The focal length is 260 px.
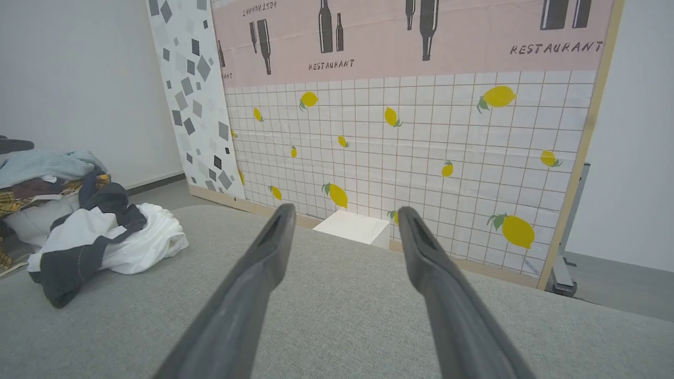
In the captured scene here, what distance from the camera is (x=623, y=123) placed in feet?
2.177

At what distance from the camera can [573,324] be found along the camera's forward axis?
0.247 meters

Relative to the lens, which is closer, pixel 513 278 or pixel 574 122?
pixel 574 122

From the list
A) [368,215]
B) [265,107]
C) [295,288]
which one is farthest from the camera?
[265,107]

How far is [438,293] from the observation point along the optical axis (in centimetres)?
7.0

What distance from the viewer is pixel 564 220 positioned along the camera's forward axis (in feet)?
2.155

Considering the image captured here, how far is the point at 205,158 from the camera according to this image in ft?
4.742

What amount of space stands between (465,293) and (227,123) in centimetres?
134.4

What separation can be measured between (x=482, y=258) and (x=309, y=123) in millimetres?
752

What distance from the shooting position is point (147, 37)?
1642 millimetres

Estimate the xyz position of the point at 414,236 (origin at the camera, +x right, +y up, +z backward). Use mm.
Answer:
(27, -17, -89)

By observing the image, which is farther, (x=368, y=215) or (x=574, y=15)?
(x=368, y=215)

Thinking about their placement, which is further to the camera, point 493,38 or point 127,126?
point 127,126

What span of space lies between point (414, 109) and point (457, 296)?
0.780 metres

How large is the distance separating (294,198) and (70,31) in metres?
1.586

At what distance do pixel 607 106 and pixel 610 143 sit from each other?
0.352ft

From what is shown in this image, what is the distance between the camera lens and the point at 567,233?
2.627 feet

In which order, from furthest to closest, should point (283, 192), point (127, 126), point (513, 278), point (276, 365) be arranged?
point (127, 126)
point (283, 192)
point (513, 278)
point (276, 365)

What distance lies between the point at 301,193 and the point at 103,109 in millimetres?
1427

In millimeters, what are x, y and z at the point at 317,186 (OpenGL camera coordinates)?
(-72, 5, -1074)

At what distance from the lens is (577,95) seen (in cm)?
56.4

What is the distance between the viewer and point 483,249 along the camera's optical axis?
791mm

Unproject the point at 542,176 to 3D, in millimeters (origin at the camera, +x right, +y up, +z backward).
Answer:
(533, 29, -650)
